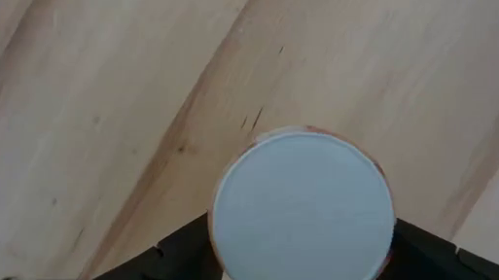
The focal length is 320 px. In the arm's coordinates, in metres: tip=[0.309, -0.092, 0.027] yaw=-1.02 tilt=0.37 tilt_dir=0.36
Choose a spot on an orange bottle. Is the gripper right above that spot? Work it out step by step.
Orange bottle: pixel (303, 218)
Going straight down, the gripper lands at: (300, 225)
Error right in the picture ≈ -0.005 m
Error up in the picture ≈ 0.007 m
Picture right, in the arm's axes = (cos(yaw), sin(yaw)) = (cos(-1.02), sin(-1.02)) = (0.523, -0.852)
Picture up, in the arm's axes = (-sin(yaw), cos(yaw)) = (0.852, 0.523)
Move = error right × picture right + error up × picture up = -0.005 × (0.523, -0.852) + 0.007 × (0.852, 0.523) = (0.003, 0.008) m
New position = tip + move = (0.309, -0.092) + (0.003, 0.008) = (0.312, -0.084) m
Distance to move = √(0.003² + 0.008²) = 0.009 m
Lined up (within 0.02 m)? 0.009 < 0.02, so yes
